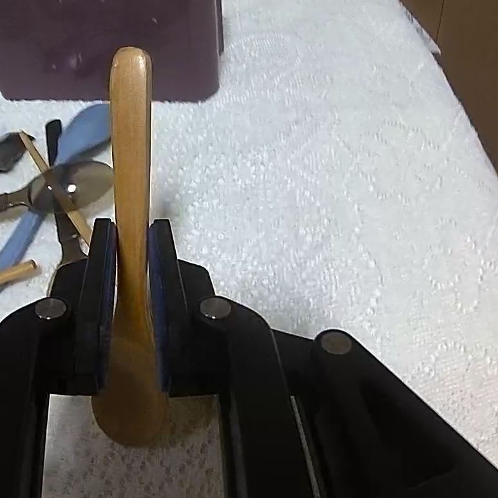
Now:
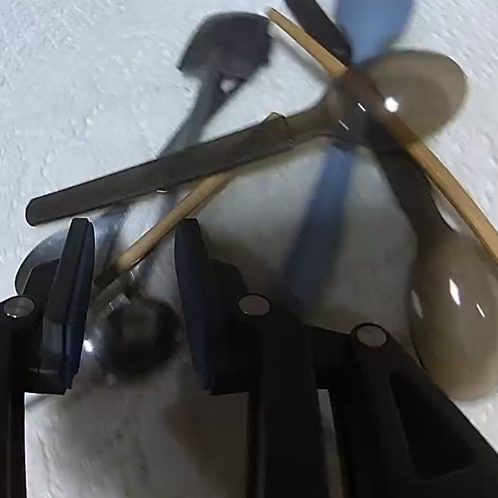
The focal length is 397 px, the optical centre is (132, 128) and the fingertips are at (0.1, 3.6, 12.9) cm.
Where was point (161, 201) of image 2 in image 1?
out of view
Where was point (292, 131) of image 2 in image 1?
[9, 198]
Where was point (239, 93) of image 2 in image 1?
out of view
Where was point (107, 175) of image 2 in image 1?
out of view
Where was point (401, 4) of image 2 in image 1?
[100, 131]
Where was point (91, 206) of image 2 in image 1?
out of view
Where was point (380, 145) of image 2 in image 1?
[57, 211]
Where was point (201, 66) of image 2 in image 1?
out of view
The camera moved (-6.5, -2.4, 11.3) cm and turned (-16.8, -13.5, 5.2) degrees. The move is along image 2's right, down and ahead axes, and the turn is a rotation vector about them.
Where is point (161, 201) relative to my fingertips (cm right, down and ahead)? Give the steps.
In image 1: out of view, so can't triangulate
Estimated depth ≈ 13.6 cm
Right of the camera = (x - centre x) * depth / focal length = (161 - 132) * 13.6 / 397 = 1.0 cm
Down from the camera = (y - centre y) * depth / focal length = (201 - 128) * 13.6 / 397 = 2.5 cm
Offset = (right, down, depth) - fingertips = (1.0, 2.5, 13.6) - (0.1, 3.6, 12.9) = (0.9, -1.1, 0.7) cm
Between the fingers? maybe
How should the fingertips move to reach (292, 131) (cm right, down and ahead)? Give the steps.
In image 1: (9, 198)
Lens distortion: too large to triangulate
Estimated depth ≈ 11.9 cm
Right of the camera ≈ 5.1 cm
Down from the camera ≈ 0.1 cm
Offset = (right, down, depth) - fingertips = (5.1, 0.1, 11.9) - (0.1, 3.6, 12.9) = (5.0, -3.5, -1.0) cm
Between the fingers? no
